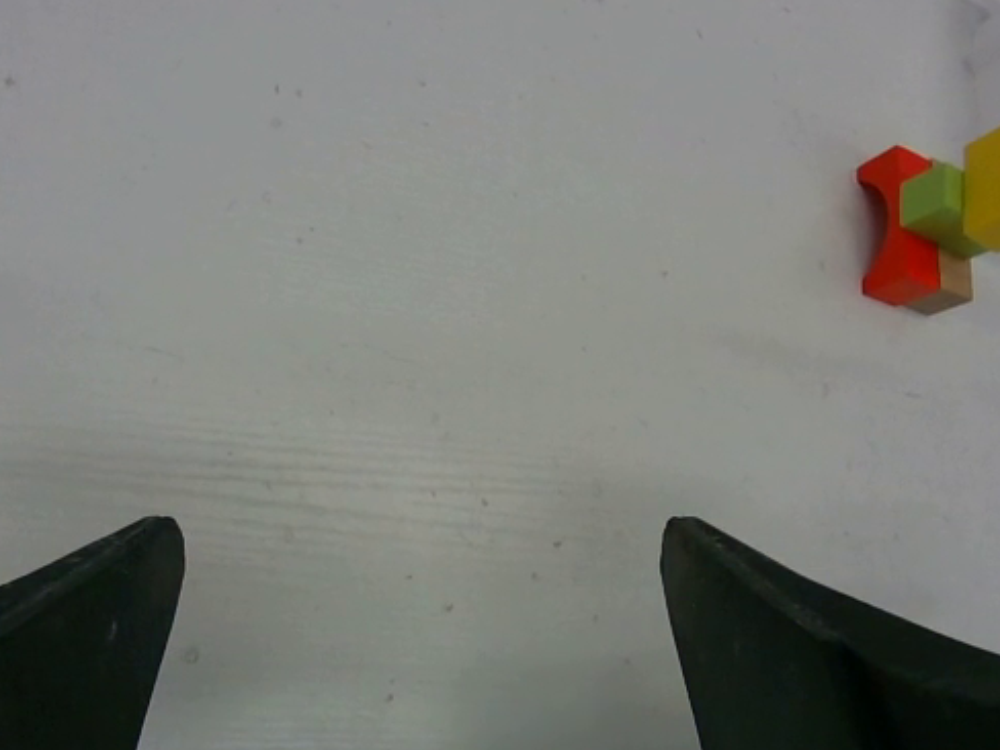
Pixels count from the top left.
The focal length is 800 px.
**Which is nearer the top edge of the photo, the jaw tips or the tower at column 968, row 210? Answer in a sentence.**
The tower at column 968, row 210 is closer to the top edge than the jaw tips.

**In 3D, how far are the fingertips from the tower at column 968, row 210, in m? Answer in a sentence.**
The tower at column 968, row 210 sits 0.366 meters from the gripper's fingertips.

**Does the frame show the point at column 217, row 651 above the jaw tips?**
No.

